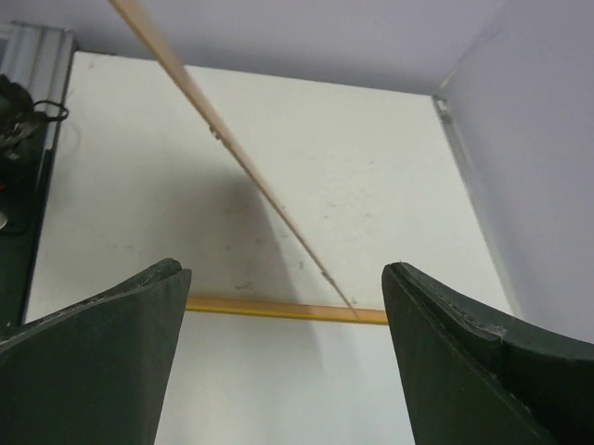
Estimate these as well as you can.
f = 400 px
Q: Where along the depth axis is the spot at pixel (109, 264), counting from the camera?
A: I'd estimate 515 mm.
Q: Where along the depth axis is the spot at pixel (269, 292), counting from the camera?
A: I'd estimate 557 mm.
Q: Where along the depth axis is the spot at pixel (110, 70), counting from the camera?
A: I'd estimate 669 mm.
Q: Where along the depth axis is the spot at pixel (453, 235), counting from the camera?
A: I'd estimate 703 mm.
